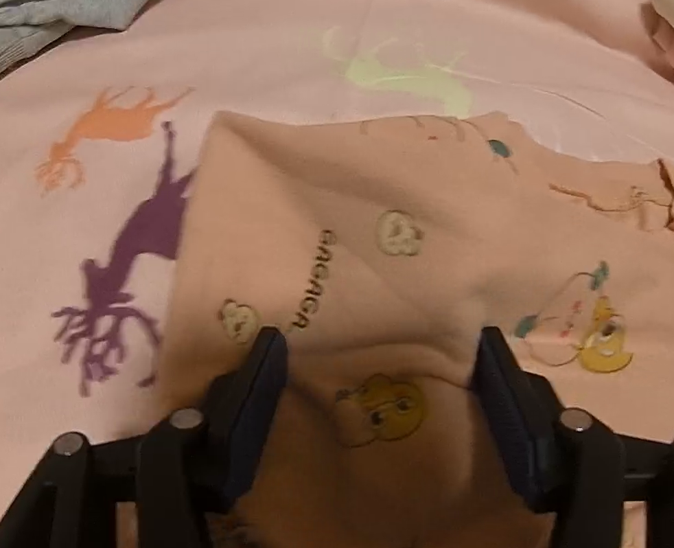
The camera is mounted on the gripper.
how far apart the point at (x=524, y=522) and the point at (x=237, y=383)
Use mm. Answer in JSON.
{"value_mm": 82}

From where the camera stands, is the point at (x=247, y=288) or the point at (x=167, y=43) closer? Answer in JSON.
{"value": "point at (x=247, y=288)"}

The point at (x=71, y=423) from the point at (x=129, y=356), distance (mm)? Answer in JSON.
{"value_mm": 28}

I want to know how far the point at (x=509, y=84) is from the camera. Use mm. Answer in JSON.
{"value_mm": 195}

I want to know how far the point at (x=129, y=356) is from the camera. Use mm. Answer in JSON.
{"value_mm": 111}

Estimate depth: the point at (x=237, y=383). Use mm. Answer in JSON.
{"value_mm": 91}

